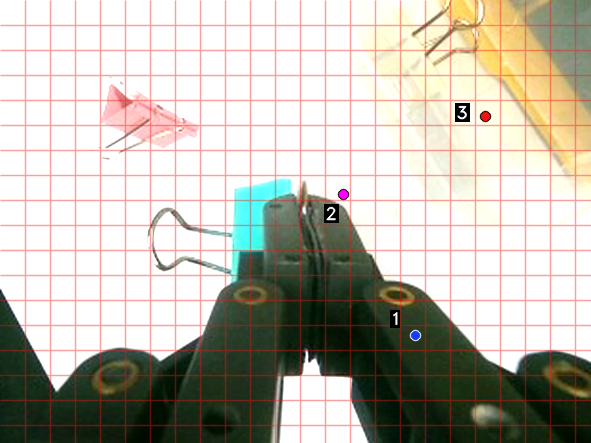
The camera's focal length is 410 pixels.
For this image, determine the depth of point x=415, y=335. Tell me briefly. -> Point x=415, y=335 sits about 6.4 cm away.
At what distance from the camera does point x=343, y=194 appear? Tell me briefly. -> Approximately 22.8 cm.
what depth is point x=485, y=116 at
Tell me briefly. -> About 23.0 cm from the camera.
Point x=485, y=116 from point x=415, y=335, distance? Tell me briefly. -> Best guess: 20.0 cm.
